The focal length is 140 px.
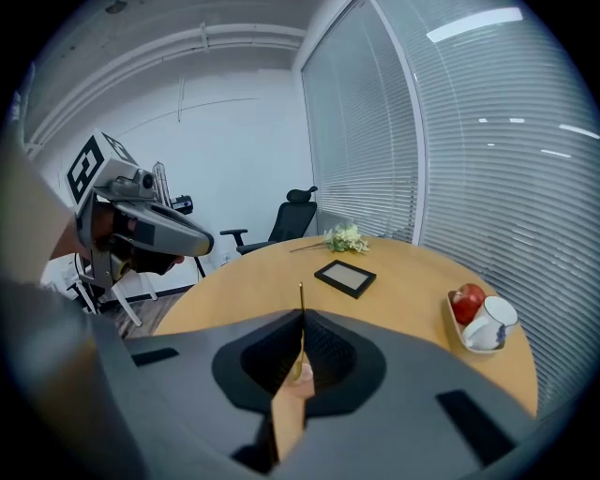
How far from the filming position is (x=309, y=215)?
105.3 centimetres

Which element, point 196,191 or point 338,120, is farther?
point 196,191

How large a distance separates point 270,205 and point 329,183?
0.671 meters

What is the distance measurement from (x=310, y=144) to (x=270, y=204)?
0.758 metres

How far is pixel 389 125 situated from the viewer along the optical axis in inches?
20.27

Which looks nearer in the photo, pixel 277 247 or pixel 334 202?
pixel 277 247

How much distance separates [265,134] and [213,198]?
2.847ft

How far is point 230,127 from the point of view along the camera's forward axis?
1153 mm

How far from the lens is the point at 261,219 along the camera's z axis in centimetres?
151.1

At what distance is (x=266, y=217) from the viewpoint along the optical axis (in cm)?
151.7

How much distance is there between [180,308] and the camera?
0.309 m

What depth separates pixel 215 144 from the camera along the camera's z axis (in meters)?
1.171

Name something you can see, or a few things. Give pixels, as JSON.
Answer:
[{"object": "spoon", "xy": [302, 297]}]

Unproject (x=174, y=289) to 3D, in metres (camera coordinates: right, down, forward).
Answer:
(-1.684, 0.653, 1.441)

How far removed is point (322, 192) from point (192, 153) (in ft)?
4.732

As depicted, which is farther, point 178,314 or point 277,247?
point 277,247

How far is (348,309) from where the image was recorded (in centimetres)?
29.4

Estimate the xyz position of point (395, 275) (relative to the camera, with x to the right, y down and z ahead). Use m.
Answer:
(0.282, 0.107, 0.379)
